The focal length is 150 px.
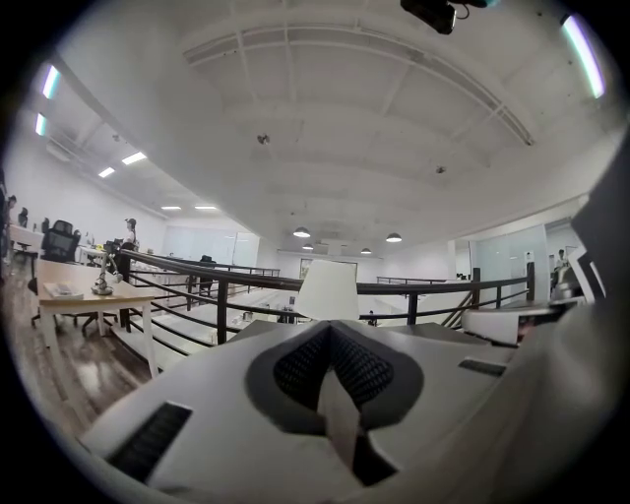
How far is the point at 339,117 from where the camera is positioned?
6.389 ft

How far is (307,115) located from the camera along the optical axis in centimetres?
193.3

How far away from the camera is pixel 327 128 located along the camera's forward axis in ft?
7.152

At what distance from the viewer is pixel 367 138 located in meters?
2.310

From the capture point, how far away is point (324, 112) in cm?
187.1

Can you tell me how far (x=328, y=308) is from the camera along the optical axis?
1.247ft

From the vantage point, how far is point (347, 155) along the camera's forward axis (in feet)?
9.126

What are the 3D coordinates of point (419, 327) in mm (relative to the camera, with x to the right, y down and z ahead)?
(644, 500, 789)

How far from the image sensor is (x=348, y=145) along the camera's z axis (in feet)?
8.262

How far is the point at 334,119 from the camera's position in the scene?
1.989 meters

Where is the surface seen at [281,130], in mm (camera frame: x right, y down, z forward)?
(-702, -2162, 2207)

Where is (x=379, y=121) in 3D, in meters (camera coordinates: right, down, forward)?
(0.992, -2.149, 1.918)
